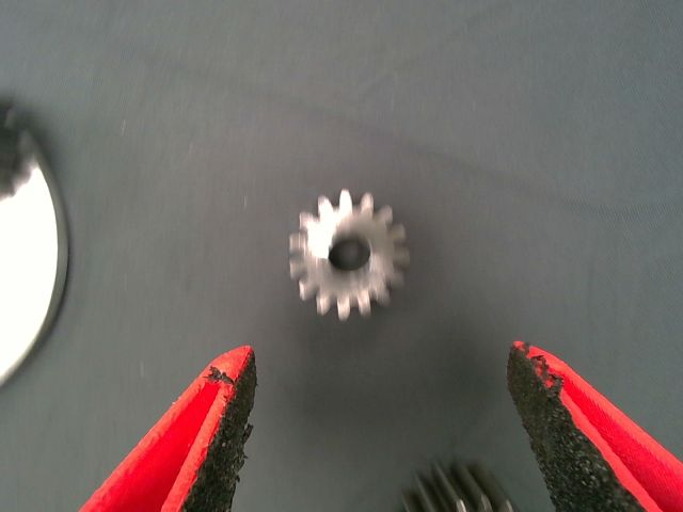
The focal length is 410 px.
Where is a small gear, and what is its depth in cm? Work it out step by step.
Pixel: (349, 253)
Endpoints: (290, 263), (404, 245)
Size in pixels = √((404 - 290)² + (263 - 245)²) = 115 px
Actual size ≈ 4.9 cm
Distance = focal length × actual size / size in pixels = 410 × 4.9 / 115 = 17.5 cm
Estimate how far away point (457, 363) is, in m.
0.191
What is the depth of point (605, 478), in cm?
6.3
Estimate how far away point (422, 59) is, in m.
0.168
